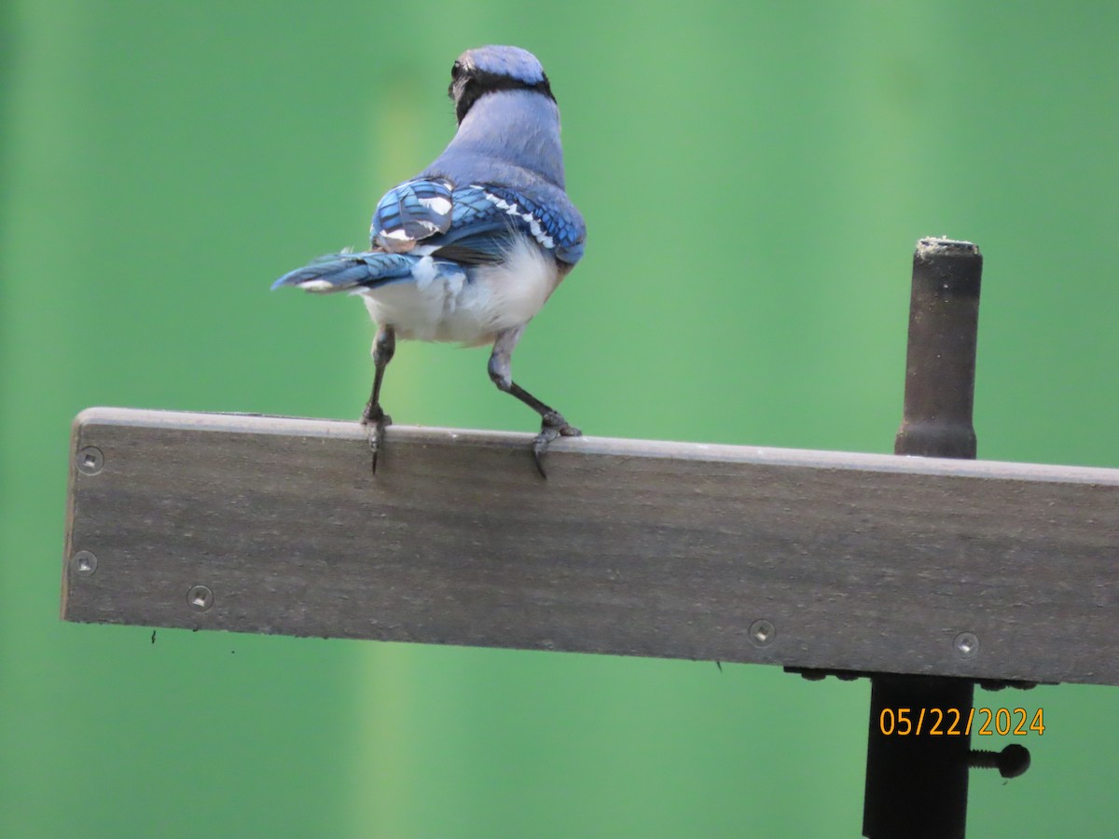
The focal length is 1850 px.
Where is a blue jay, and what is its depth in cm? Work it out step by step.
Pixel: (470, 235)
Opposite edges: (376, 466), (531, 54)
Apparent span = sqrt((531 - 376)^2 + (466 - 54)^2) = 440 px
True span ≈ 18.2 cm
Distance from the camera = focal length * true span / apparent span = 1850 * 18.2 / 440 = 76.5 cm
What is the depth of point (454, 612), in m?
0.690
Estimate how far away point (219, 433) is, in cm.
69.0
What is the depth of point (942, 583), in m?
0.690
